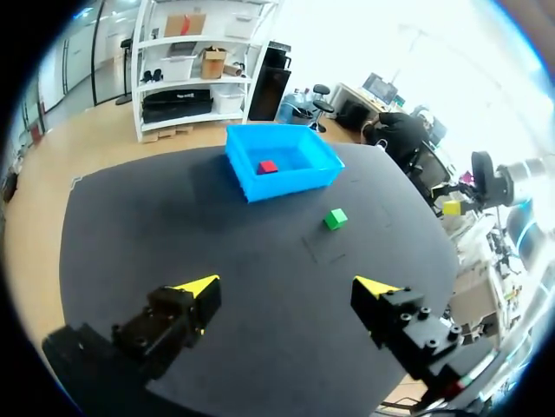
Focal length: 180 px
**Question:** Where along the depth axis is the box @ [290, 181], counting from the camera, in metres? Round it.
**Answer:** About 0.34 metres.

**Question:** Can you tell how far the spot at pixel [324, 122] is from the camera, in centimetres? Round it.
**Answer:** About 253 centimetres.

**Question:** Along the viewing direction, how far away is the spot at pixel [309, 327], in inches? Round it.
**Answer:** About 9 inches.

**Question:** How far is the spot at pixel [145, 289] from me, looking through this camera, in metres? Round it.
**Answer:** About 0.19 metres.

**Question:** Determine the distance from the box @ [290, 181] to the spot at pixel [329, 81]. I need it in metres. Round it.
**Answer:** About 2.59 metres.

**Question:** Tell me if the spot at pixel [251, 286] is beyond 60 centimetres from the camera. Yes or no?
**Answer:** No.

